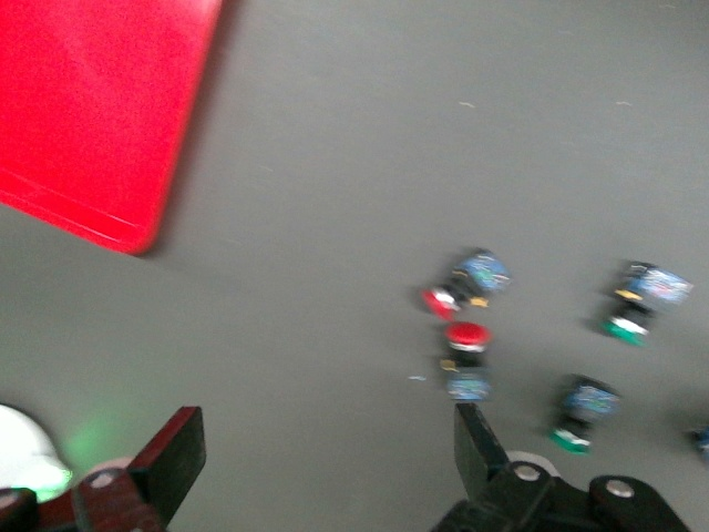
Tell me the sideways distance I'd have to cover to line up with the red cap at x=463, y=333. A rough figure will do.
12 cm to the right

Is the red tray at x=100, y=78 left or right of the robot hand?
left

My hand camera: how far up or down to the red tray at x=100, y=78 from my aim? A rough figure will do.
23 cm up

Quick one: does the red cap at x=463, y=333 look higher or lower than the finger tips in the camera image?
higher

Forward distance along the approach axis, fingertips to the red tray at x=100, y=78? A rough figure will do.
29 cm

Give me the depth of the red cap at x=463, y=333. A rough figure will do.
44 cm

